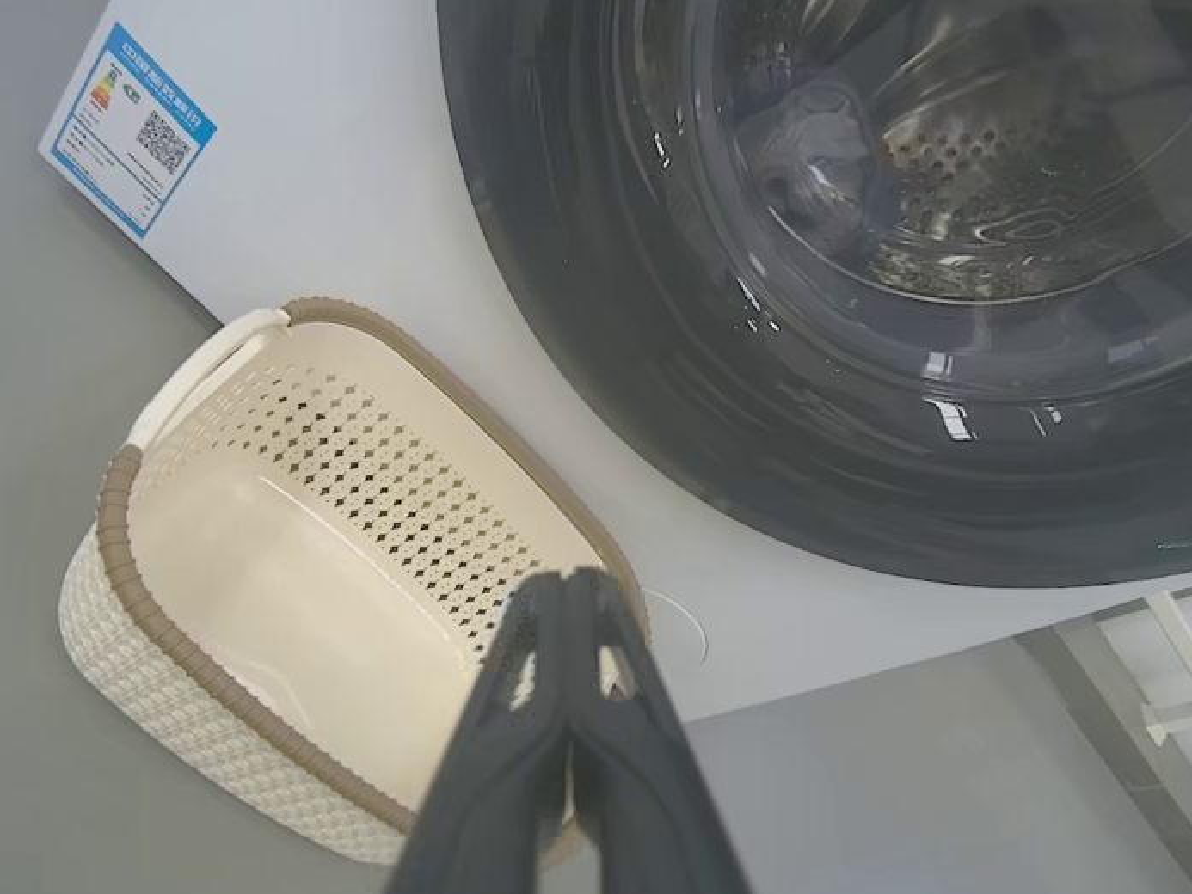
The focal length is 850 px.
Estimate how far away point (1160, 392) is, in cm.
36.5
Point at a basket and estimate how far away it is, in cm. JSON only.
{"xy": [334, 511], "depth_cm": 53.9}
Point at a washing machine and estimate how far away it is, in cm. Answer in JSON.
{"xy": [1029, 222], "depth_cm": 38.4}
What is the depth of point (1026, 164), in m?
0.37
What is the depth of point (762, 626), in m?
0.56
